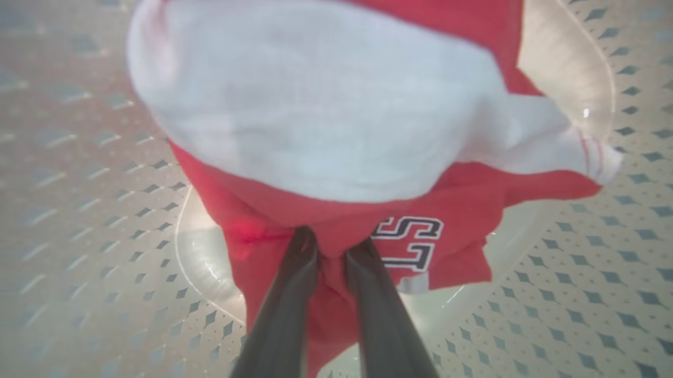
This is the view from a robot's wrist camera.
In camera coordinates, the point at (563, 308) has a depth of 4.9 inches.
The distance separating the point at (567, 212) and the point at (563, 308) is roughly 2.1 inches.
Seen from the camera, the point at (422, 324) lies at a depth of 7.2 inches.
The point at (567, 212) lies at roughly 5.6 inches from the camera.
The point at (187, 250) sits 5.2 inches from the camera.
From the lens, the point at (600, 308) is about 4.4 inches away.
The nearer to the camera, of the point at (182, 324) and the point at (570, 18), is the point at (570, 18).
